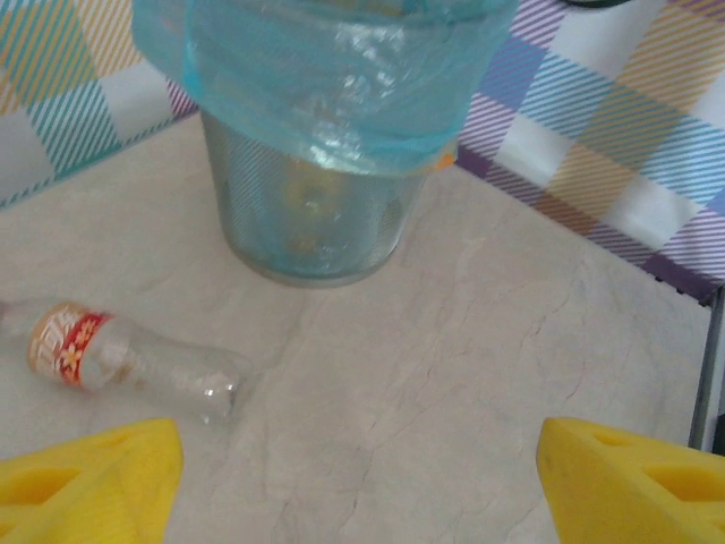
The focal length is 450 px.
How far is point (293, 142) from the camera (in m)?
0.292
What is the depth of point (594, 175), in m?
0.607
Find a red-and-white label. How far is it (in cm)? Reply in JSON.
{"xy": [64, 331], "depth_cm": 33.7}
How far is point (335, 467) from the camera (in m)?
0.368
